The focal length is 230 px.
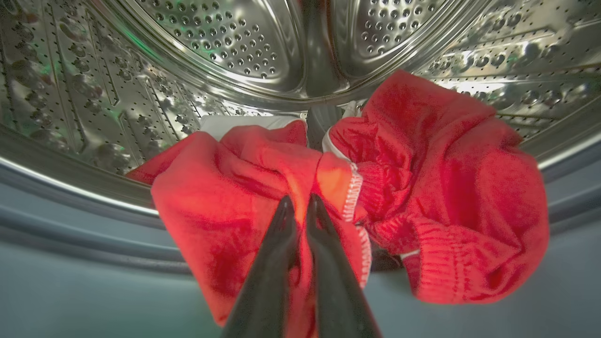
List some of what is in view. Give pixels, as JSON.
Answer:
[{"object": "red clothes", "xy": [446, 188]}]

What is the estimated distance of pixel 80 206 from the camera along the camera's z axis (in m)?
0.129

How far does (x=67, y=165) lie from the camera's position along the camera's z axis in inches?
5.35
